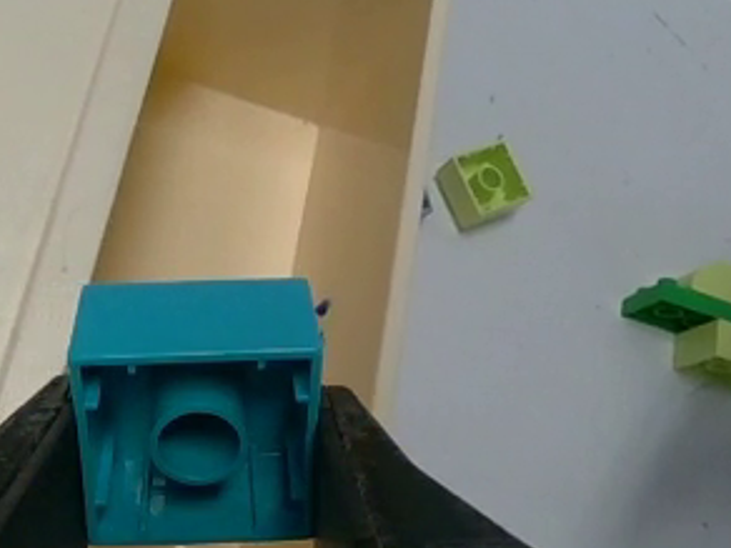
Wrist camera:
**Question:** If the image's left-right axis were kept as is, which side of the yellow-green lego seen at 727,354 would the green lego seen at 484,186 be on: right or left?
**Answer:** Left

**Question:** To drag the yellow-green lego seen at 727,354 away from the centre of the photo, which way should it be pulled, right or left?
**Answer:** Right

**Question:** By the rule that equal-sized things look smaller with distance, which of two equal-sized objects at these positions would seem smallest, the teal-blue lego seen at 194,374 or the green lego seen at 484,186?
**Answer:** The green lego

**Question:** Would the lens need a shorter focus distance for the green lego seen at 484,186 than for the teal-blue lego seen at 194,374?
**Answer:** No

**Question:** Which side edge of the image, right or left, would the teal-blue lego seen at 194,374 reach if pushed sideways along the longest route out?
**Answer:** Right

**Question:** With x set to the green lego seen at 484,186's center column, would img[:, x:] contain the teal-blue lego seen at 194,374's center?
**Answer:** No

